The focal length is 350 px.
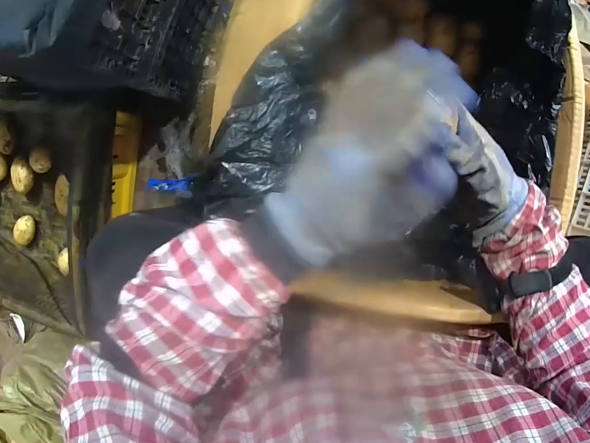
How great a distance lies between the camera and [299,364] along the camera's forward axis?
371 millimetres

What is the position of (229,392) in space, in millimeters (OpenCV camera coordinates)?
(-71, 169, 319)

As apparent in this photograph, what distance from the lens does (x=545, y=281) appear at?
256 mm

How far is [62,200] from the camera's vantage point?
62.2 cm

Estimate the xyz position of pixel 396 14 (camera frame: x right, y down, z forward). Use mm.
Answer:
(155, -344, 494)

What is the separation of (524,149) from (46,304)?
860 millimetres

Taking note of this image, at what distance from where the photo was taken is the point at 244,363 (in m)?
0.340

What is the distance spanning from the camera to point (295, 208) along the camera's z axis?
0.246 m

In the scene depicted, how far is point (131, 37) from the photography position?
0.373 metres

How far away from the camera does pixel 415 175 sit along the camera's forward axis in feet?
0.651

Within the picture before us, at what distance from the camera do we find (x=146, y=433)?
18.7 centimetres

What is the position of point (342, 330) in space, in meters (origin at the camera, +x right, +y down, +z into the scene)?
(0.053, 0.128, 0.397)

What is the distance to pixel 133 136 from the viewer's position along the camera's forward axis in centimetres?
65.0
